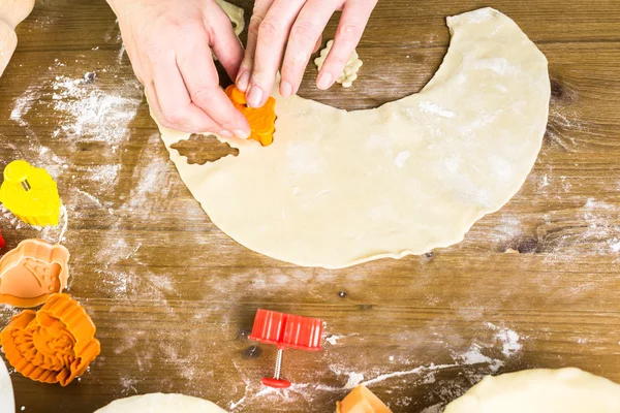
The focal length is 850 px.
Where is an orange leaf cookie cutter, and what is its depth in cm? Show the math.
Pixel: (256, 116)
Edge pixels: (230, 85), (273, 140)
Size in pixels = sqrt((273 - 230)**2 + (140 - 85)**2) = 70 px
Physical size ~ 5.7 cm
Distance from the camera = focal length * physical size / size in pixels = 850 * 5.7 / 70 = 69.2 cm
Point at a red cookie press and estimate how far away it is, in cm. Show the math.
Pixel: (285, 338)
Edge pixels: (260, 381), (301, 316)
Size in pixels = sqrt((301 - 260)**2 + (381 - 316)**2) = 77 px
Physical size ~ 5.6 cm
Distance from the camera = focal length * physical size / size in pixels = 850 * 5.6 / 77 = 61.8 cm
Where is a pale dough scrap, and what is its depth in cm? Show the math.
Pixel: (386, 160)
Edge pixels: (219, 225), (548, 92)
Size in pixels = sqrt((548 - 219)**2 + (225 - 92)**2) = 355 px
Physical size ~ 29.3 cm
Distance from the camera = focal length * physical size / size in pixels = 850 * 29.3 / 355 = 70.2 cm
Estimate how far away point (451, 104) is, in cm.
72.2
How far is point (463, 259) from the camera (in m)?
0.67
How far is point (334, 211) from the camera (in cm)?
68.1
